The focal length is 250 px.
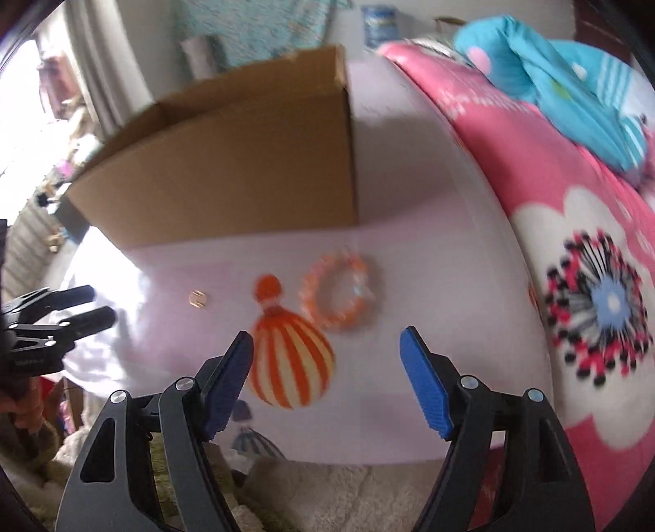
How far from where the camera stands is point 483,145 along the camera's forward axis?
0.228 metres

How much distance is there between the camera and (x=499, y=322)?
0.442 ft

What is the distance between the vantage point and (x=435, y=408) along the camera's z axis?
69 mm

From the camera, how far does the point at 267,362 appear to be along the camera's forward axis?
149mm

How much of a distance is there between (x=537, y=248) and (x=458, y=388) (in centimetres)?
17.0

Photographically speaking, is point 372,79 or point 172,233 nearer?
point 172,233

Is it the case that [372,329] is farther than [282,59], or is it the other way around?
[282,59]

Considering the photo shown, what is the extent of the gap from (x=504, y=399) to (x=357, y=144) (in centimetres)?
27.5

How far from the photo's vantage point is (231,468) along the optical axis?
0.111m

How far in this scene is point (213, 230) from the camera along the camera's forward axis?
0.670 feet

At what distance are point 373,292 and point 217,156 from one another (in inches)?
5.27

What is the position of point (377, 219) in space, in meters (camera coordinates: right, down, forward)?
(0.042, -0.041, 0.197)

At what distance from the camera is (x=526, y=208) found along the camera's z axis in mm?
171

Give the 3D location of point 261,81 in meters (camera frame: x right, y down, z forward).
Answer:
(-0.083, -0.250, 0.255)

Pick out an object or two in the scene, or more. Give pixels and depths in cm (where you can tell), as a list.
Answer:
- blue cloth [552,82]
- orange beaded bracelet [337,293]
- pink floral blanket [573,310]
- printed orange-and-cream striped balloon [290,364]: 14.7 cm
- small pale ring [197,297]

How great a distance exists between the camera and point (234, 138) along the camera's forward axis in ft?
0.411

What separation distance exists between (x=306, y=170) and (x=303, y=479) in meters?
0.186

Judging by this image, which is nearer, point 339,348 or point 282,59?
point 339,348
